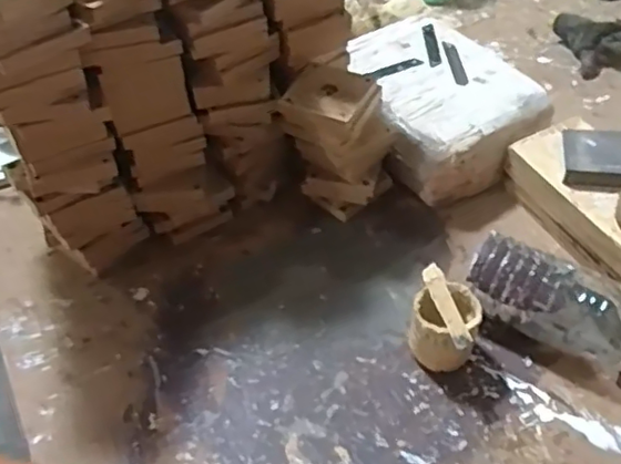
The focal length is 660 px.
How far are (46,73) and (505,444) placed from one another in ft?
1.753

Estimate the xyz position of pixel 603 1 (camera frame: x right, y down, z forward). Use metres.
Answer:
(0.499, -0.392, 1.090)

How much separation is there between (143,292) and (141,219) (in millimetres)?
87

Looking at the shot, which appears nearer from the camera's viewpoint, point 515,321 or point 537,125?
point 515,321

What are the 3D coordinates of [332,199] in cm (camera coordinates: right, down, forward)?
(2.6, -3.9, 80.2)

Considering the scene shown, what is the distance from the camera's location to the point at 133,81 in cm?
64.0

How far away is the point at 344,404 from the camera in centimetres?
66.1

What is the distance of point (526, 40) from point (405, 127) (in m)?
0.396

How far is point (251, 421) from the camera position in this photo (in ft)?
2.125

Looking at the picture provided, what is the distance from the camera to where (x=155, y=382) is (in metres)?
0.672

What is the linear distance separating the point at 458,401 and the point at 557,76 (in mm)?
579

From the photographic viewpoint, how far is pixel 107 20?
1.887 ft

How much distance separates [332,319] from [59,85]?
364mm

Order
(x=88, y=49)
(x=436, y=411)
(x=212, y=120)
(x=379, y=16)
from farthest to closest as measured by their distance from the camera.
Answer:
(x=379, y=16) → (x=212, y=120) → (x=436, y=411) → (x=88, y=49)

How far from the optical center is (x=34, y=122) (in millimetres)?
587

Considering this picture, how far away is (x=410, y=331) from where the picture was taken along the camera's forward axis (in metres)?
0.708

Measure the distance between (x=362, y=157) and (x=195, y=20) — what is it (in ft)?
0.772

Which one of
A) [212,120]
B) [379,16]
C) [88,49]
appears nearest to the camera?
[88,49]

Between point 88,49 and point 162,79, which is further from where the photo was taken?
point 162,79

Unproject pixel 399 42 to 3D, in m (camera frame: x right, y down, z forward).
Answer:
(0.124, -0.264, 0.903)

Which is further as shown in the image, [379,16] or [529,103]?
[379,16]

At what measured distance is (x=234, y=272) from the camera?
76.7cm

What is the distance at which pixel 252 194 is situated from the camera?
822mm
